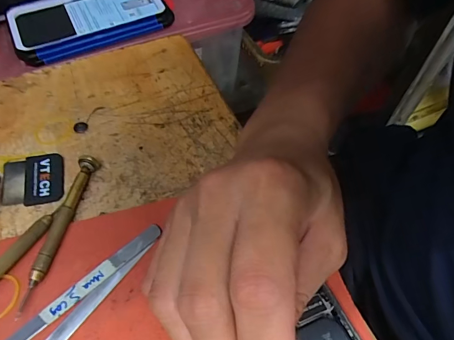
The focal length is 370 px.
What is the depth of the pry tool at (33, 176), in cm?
25.8
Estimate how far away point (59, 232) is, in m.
0.227
